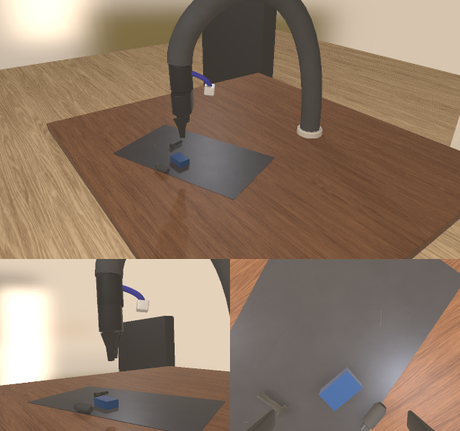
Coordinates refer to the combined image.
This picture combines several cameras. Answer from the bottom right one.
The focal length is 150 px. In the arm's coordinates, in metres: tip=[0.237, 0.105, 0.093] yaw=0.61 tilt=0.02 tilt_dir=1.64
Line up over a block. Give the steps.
Block: pixel (340, 389)
Going straight down, the gripper lands at: (341, 377)
Offset right in the image ≈ -0.001 m
Offset up in the image ≈ -0.017 m
Image right, in the arm's axes = (cos(yaw), sin(yaw)) = (cos(0.61), sin(0.61)) = (0.820, 0.573)
Image up, in the arm's axes = (-sin(yaw), cos(yaw)) = (-0.573, 0.820)
Move = offset right × image right + offset up × image up = -0.001 × (0.820, 0.573) + (-0.017) × (-0.573, 0.820) = (0.009, -0.015) m
Goal = tip + move = (0.237, 0.105) + (0.009, -0.015) = (0.246, 0.090) m
Length of the move = √(0.009² + (-0.015)²) = 0.017 m
Lined up to begin with (within 0.02 m)? 0.017 < 0.02, so yes
